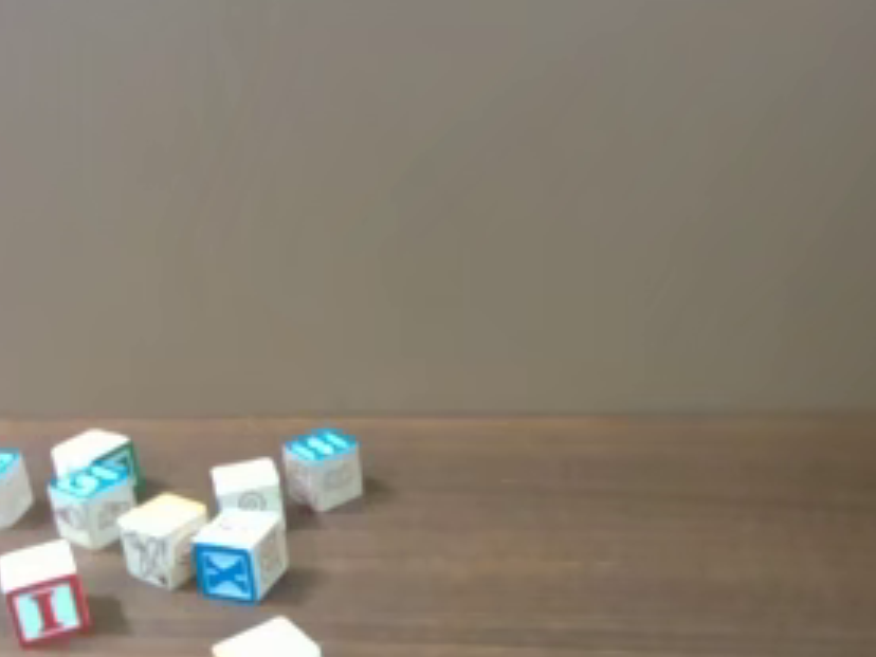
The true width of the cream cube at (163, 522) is 0.036 metres.
